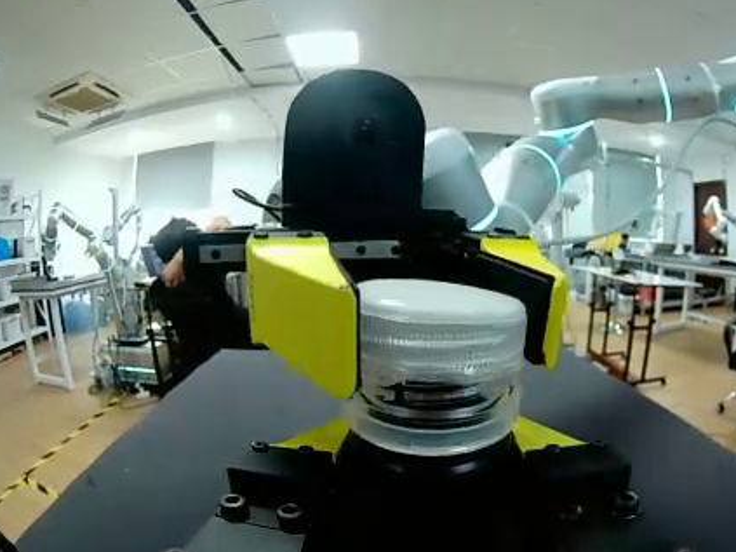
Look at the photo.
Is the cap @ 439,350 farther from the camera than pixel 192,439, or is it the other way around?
pixel 192,439
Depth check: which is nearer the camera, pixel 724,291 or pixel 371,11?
pixel 371,11
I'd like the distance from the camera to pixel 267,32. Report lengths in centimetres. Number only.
236.3
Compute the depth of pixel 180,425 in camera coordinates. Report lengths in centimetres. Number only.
39.1
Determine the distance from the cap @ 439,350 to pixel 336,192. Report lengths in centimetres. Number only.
9.4
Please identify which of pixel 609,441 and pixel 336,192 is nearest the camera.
pixel 336,192
